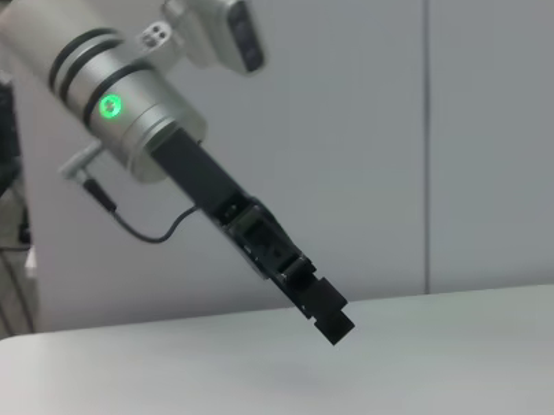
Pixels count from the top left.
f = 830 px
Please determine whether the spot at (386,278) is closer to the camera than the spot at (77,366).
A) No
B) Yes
A

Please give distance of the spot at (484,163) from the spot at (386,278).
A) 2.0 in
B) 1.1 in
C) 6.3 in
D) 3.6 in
C

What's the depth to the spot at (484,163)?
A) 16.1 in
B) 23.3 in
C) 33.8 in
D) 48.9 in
C

